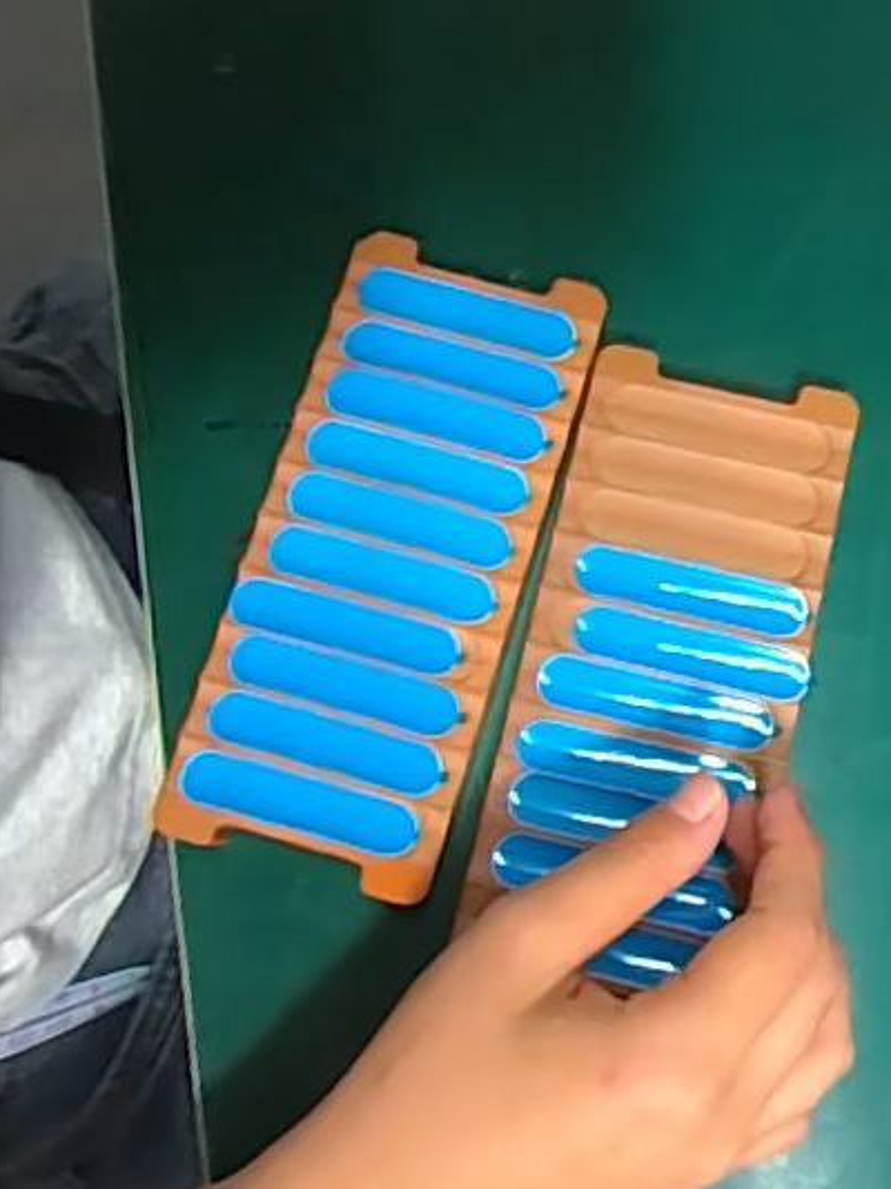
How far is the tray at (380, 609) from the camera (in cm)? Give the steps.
Endpoints: (557, 279), (367, 897)
Actual size: about 17.8 cm
Apparent size = sqrt((557 - 367)^2 + (897 - 279)^2) = 647 px
Focal length: about 1250 px
Depth = focal length * actual size / apparent size = 1250 * 17.8 / 647 = 34.4 cm
